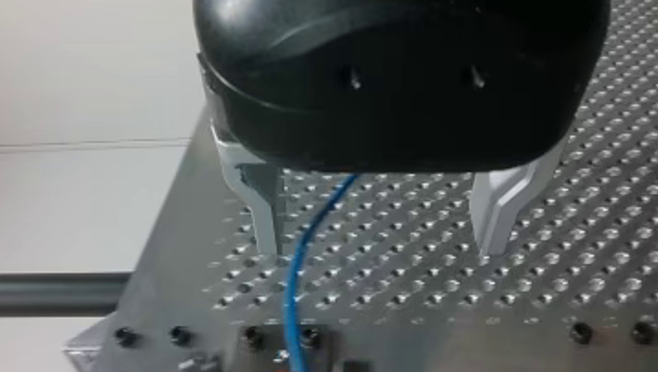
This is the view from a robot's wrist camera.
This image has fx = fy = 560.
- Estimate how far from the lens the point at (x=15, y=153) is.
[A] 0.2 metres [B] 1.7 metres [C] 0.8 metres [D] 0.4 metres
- B
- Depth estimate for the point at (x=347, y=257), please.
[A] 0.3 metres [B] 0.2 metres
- A
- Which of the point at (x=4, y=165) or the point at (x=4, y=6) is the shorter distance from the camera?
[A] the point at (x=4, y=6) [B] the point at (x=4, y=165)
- A
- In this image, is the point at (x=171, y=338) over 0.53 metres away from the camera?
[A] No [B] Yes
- A
